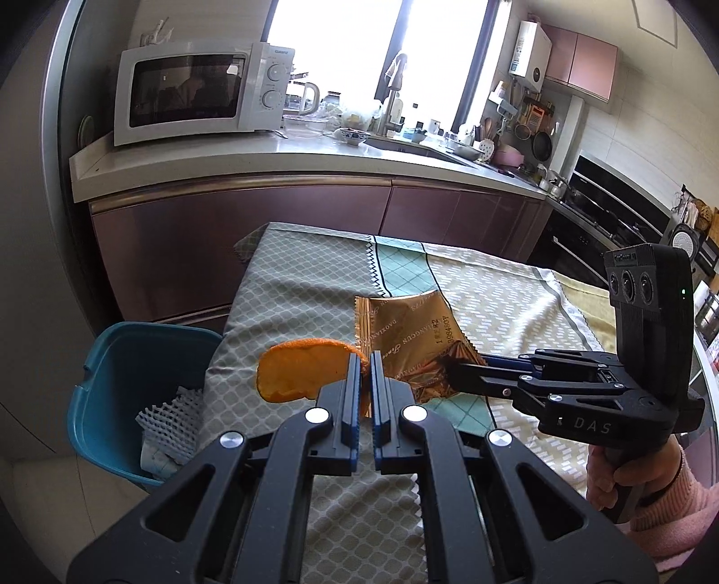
What's nearer the camera in this picture, the point at (168, 383) or the point at (565, 291)? Answer: the point at (168, 383)
Point to the patterned-cloth counter, then give the depth in mm. Answer: (494, 292), 412 mm
Tell me how far into the scene the point at (467, 251) sits, measured from the camera. Roughly is fine. Answer: approx. 481 mm
